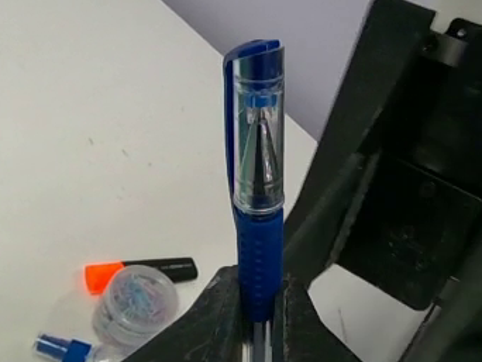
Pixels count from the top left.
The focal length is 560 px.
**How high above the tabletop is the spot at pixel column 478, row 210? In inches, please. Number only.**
13.8

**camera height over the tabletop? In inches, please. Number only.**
17.1

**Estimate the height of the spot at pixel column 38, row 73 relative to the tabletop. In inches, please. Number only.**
0.0

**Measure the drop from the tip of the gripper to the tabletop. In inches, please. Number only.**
12.7

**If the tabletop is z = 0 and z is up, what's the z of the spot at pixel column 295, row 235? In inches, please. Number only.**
12.9

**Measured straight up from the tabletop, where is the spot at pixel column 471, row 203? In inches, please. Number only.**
13.8

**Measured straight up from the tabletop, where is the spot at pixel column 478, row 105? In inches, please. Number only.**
14.6

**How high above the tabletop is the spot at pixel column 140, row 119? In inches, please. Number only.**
0.0

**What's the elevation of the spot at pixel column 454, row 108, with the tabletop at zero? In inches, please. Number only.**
14.4

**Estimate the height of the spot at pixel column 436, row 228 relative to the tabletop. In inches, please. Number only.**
13.2

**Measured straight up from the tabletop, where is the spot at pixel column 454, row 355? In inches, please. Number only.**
13.1

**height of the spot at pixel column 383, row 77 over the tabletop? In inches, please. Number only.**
14.2

